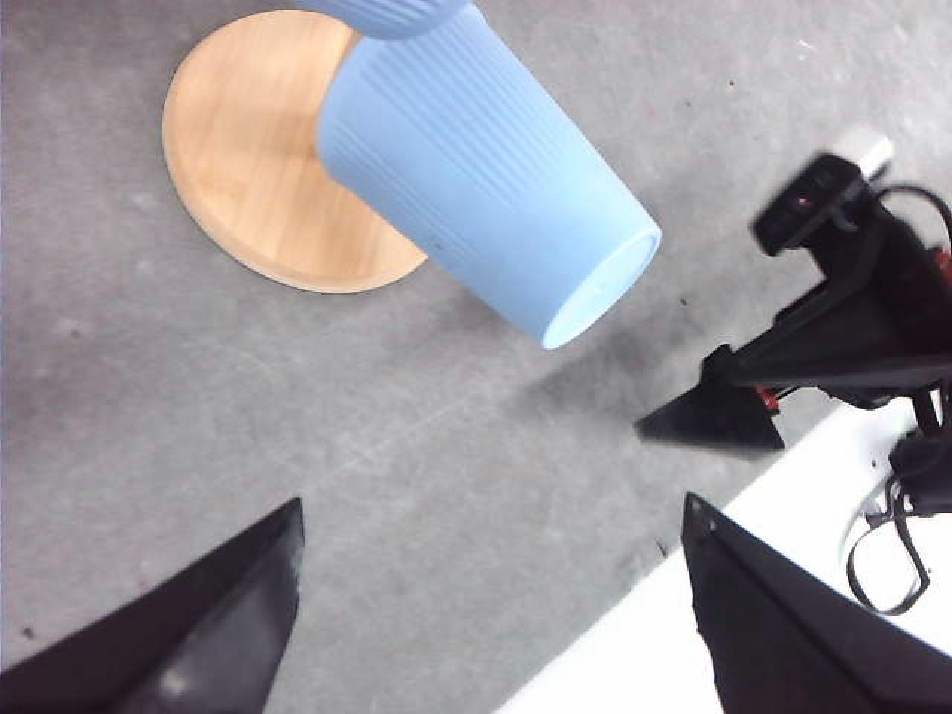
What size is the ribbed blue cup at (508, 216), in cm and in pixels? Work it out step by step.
True span: about 12.9 cm
Endpoints: (361, 40), (595, 319)
Span in the image = sqrt((595 - 361)^2 + (319 - 40)^2) = 364 px
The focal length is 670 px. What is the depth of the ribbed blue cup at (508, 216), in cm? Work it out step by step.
Depth = focal length * true span / span in the image = 670 * 12.9 / 364 = 23.7 cm
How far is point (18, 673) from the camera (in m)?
0.073
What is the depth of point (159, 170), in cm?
32.9
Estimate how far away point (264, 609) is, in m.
0.103
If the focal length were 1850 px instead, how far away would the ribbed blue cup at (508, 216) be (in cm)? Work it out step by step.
Depth = focal length * true span / span in the image = 1850 * 12.9 / 364 = 65.6 cm
